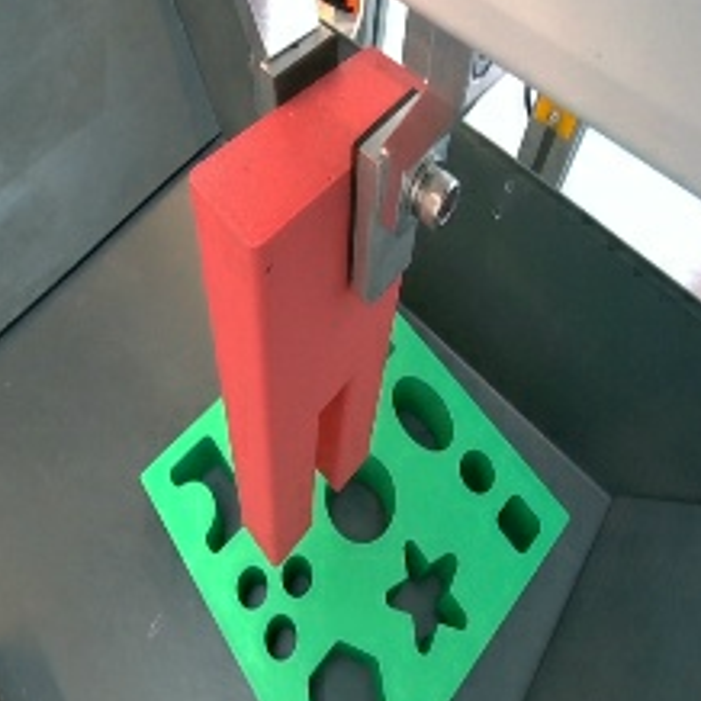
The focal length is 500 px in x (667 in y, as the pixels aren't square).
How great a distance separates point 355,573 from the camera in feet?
1.172

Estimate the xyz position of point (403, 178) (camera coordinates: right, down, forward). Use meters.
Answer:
(0.012, -0.030, 0.117)

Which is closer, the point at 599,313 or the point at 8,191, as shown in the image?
the point at 599,313

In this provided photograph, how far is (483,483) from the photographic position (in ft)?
1.362

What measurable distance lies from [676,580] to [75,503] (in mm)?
463

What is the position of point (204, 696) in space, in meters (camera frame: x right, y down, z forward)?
(-0.107, 0.190, 0.365)

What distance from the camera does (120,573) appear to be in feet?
1.283

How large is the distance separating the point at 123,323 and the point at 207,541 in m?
0.206

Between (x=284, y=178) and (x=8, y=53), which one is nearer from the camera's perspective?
(x=284, y=178)

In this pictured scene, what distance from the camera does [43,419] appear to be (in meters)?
0.433

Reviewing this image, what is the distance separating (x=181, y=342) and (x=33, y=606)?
20.1cm

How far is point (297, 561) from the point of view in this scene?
36.7 centimetres

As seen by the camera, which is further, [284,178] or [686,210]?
[686,210]

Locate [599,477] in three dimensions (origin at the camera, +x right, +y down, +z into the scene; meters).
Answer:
(0.213, 0.081, 0.445)

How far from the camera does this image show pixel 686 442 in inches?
15.17

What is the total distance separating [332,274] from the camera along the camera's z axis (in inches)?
5.33

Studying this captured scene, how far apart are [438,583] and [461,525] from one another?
0.162 ft

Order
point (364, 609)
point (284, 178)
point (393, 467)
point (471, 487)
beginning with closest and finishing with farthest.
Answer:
1. point (284, 178)
2. point (364, 609)
3. point (393, 467)
4. point (471, 487)

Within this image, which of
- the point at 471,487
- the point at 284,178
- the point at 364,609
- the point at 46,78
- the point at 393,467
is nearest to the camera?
the point at 284,178

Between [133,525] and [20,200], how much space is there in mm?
265

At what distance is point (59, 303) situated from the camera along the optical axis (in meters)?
0.479

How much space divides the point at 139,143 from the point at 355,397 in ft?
1.416

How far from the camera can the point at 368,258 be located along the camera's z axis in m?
0.129
